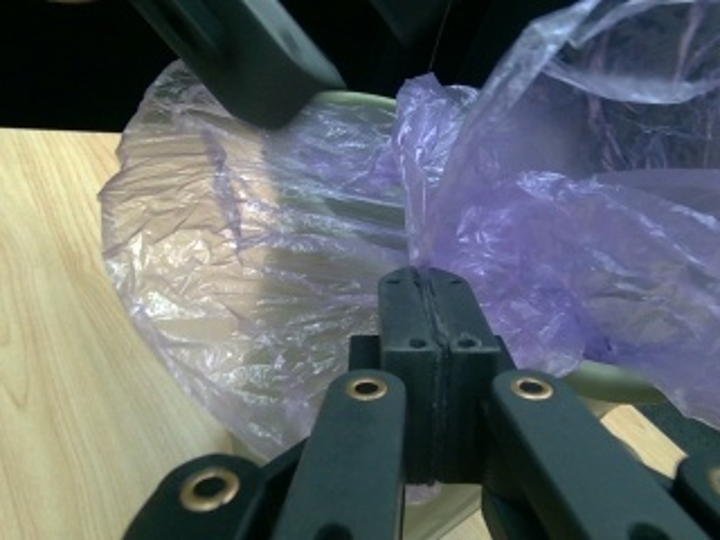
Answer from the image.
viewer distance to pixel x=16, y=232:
0.38m
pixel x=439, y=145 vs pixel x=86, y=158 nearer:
Pixel x=439, y=145
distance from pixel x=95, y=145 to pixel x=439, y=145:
0.47m
